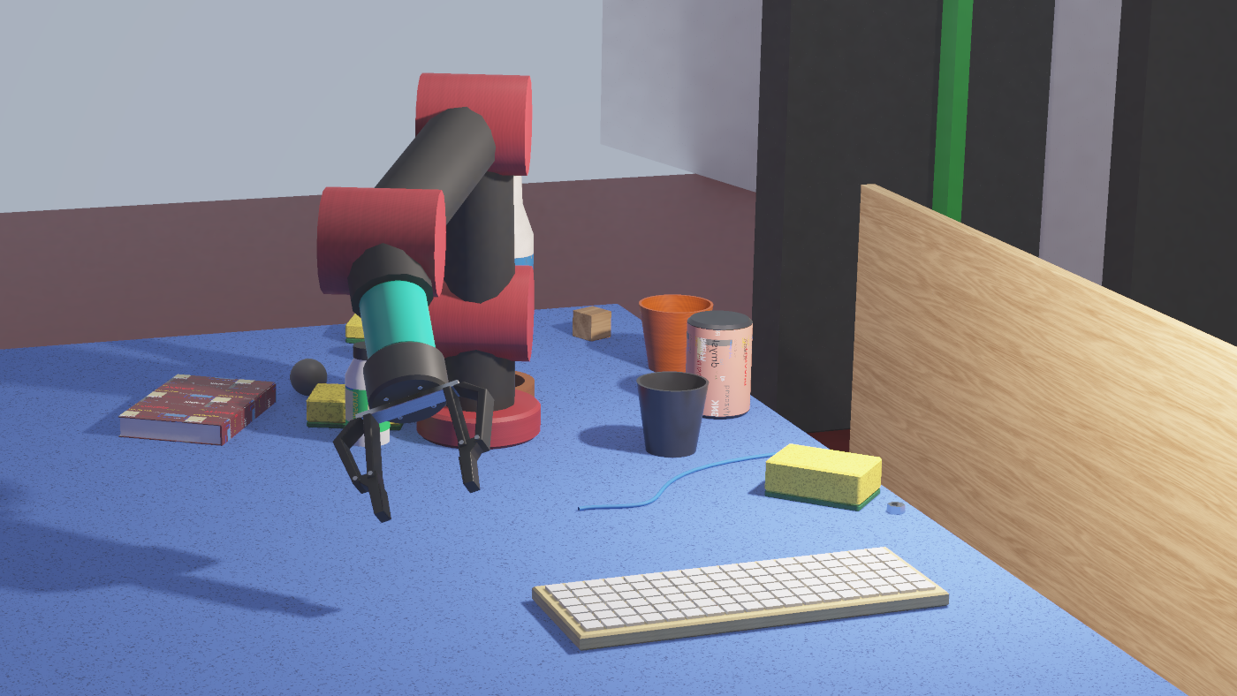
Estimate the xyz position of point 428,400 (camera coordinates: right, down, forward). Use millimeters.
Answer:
(-176, 49, 2390)

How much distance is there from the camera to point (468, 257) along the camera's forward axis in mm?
2726

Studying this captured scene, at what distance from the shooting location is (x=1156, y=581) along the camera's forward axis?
2.87 m

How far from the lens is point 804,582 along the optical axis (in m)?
2.36

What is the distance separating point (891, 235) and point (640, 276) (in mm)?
3153

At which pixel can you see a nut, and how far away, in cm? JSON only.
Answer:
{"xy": [896, 508], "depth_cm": 259.6}

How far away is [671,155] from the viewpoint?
794.4 cm

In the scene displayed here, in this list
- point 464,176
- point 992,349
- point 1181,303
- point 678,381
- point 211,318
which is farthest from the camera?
point 211,318

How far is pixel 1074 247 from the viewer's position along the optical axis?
6.48 meters

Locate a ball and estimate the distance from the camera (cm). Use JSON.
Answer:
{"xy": [307, 375], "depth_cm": 294.0}

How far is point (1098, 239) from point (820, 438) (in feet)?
4.79

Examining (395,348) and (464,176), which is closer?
(395,348)

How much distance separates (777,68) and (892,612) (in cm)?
288.8

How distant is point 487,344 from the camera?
276.7cm

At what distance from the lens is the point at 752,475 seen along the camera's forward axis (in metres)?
2.71

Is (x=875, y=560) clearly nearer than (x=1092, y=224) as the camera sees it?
Yes

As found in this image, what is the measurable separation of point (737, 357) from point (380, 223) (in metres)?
0.58

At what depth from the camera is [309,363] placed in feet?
9.67

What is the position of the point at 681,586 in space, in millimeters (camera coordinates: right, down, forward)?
(57, 217, 2340)
